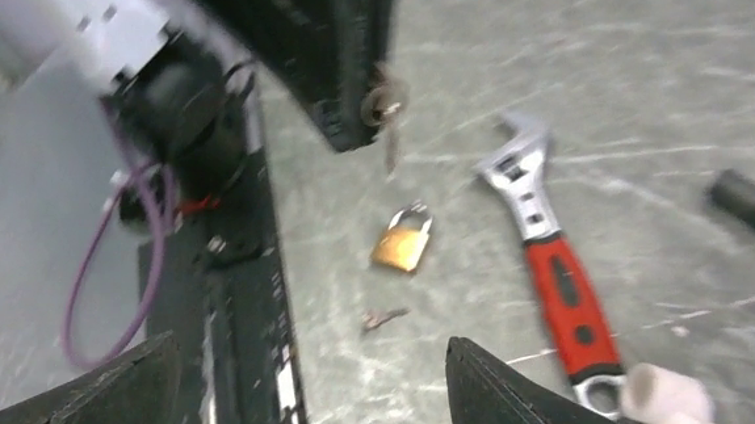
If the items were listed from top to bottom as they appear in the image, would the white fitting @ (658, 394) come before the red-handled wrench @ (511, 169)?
no
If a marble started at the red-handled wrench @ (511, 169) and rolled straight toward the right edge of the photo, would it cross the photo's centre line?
no
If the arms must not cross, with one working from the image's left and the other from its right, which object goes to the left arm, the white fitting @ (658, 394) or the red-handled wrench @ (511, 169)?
the red-handled wrench
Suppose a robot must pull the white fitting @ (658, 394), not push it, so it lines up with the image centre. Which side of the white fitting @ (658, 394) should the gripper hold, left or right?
left
